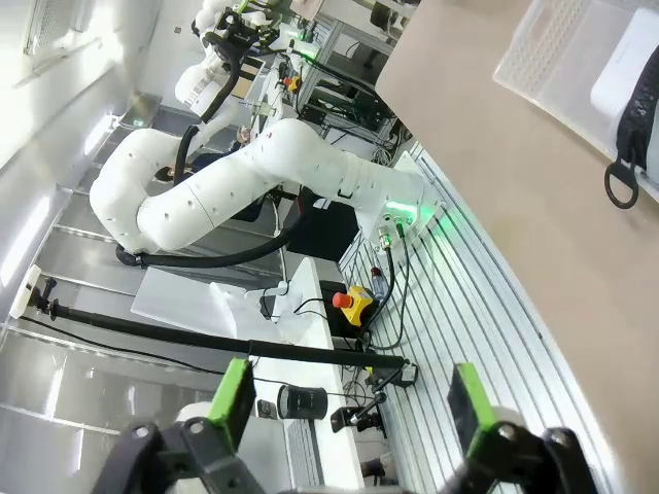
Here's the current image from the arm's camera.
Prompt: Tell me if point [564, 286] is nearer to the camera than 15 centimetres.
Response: no

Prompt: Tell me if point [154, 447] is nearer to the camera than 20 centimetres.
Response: yes

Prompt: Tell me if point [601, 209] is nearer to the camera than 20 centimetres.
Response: no

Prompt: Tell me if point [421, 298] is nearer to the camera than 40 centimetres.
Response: no

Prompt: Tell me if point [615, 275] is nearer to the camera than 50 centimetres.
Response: yes

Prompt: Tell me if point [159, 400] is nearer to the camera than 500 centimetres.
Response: yes

